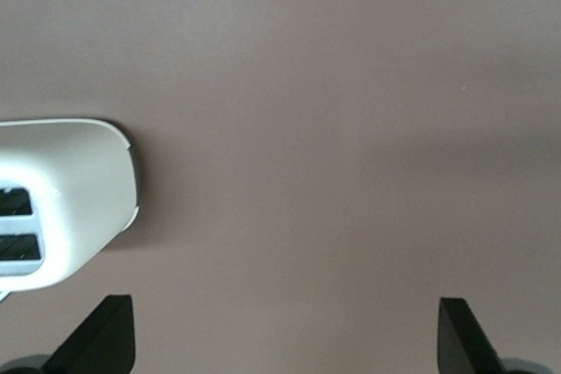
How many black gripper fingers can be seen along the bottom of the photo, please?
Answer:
Two
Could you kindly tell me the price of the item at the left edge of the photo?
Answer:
Sorry, the photo can't tell me that
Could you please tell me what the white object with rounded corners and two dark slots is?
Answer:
A toaster
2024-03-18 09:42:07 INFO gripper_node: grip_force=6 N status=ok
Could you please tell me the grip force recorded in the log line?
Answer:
6 N
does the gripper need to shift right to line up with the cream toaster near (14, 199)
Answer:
No
